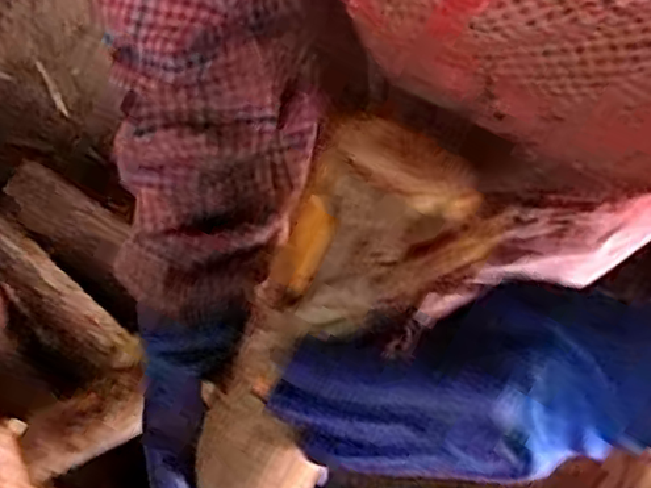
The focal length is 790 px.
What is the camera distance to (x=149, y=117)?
0.39 metres

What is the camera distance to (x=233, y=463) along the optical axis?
0.41 meters

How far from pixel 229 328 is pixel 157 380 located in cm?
4.9

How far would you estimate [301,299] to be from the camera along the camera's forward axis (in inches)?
13.94

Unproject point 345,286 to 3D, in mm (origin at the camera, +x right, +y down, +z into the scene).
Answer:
(6, 19, 346)

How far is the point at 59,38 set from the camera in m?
1.46

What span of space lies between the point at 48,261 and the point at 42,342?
146 mm

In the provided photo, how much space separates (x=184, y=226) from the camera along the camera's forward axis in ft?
1.31

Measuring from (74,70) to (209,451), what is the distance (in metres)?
1.17

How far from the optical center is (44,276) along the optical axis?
115.9cm

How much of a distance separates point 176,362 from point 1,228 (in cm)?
88.9

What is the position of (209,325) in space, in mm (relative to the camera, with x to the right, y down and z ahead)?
(-65, 45, 423)

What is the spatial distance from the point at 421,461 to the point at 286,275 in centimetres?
10.5

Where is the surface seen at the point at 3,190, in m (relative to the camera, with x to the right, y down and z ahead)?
(-0.533, -0.089, 1.240)

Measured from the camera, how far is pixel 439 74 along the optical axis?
1.102 feet

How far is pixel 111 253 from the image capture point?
124.4cm

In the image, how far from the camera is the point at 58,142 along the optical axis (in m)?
1.31
